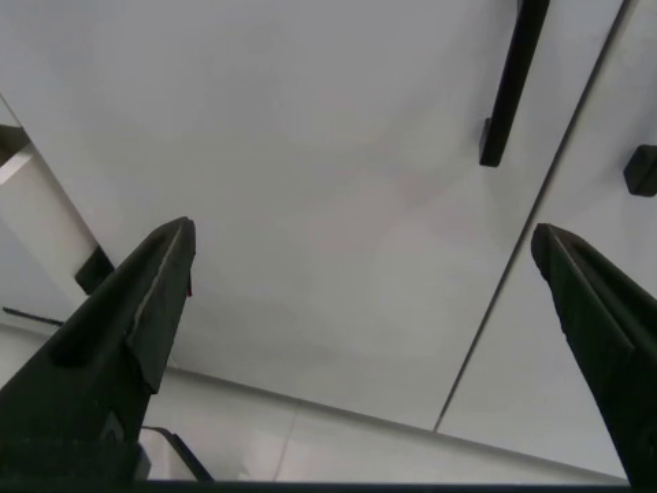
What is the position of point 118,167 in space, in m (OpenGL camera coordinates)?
(-0.168, 0.063, -0.361)

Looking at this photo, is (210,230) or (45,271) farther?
(45,271)

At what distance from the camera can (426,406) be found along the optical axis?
51.5 centimetres

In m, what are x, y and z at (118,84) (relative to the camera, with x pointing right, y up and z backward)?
(-0.140, 0.108, -0.298)

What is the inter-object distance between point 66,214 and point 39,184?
0.043m

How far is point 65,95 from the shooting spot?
12.50 inches

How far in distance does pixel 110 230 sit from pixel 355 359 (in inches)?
10.93

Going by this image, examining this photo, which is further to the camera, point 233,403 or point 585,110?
point 233,403

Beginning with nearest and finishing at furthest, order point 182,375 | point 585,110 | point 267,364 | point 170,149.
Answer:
1. point 585,110
2. point 170,149
3. point 267,364
4. point 182,375

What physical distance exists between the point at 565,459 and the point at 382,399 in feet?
0.753

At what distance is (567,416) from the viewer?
45.4cm

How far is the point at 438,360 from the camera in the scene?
44.1 cm

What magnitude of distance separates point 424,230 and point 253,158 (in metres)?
0.131

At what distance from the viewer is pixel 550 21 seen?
20.5 centimetres

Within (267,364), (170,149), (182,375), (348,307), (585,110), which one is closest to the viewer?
(585,110)

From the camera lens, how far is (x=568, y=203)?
272 mm

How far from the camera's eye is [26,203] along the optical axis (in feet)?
1.399

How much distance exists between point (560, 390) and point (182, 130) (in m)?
0.403

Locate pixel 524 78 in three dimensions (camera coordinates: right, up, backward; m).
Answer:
(0.093, 0.079, -0.211)

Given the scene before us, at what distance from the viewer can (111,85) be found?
0.301 m

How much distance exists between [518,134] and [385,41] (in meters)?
0.090

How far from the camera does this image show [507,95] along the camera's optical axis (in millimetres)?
217

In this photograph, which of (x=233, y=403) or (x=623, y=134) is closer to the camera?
(x=623, y=134)
